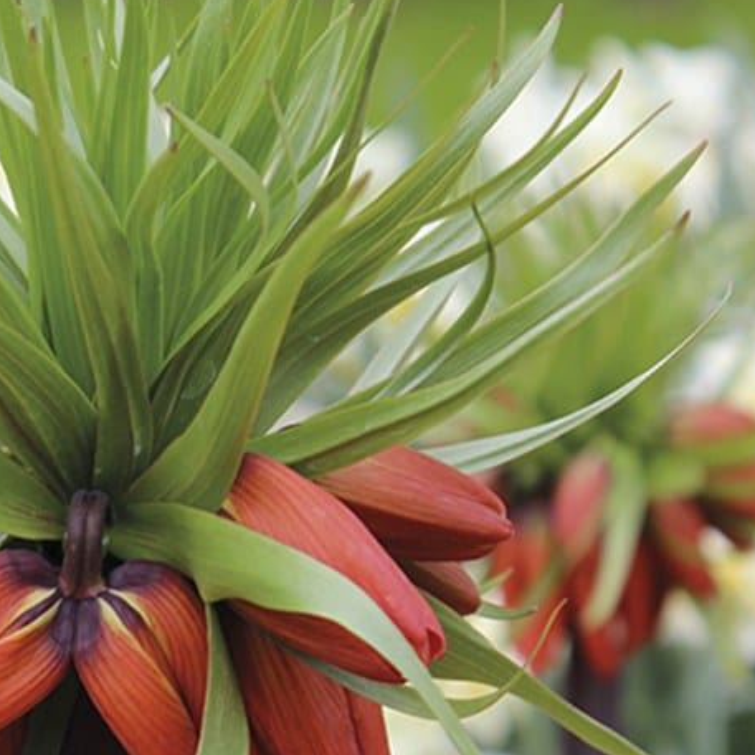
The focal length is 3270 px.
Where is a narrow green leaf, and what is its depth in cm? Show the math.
Pixel: (94, 289)
Endpoints: (38, 42), (128, 481)
Size in pixels = √((128 - 38)² + (481 - 42)²) = 448 px
True size ≈ 7.6 cm
Distance from the camera = focal length × true size / size in pixels = 3270 × 7.6 / 448 = 55.5 cm
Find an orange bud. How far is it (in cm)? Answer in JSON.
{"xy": [161, 693], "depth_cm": 55.3}
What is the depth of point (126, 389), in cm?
56.0
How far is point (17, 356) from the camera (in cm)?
55.5
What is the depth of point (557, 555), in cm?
86.2
